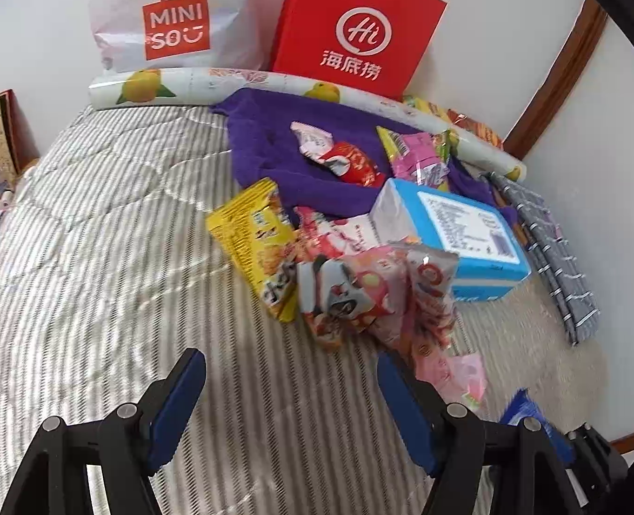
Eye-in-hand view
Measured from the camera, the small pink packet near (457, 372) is 7.0 in away.
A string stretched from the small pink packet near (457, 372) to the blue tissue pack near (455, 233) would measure 4.1 in.
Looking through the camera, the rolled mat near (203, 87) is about 11.8 in away.
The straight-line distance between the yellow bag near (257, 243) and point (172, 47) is 12.7 in.
